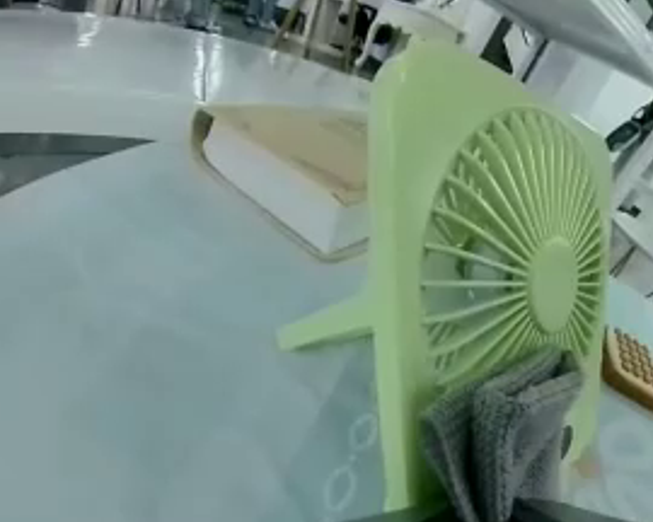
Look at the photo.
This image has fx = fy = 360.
What is the depth value of the grey cloth seen at x=506, y=433 (cm)? A rough figure will do.
7 centimeters.
Which is closer to where the photo was taken from, the spot at x=451, y=109 or the spot at x=330, y=109?
The spot at x=451, y=109.
How far away does the spot at x=530, y=327 sit from the point where this was shot (cm)? A rough figure will do.
11 centimeters.
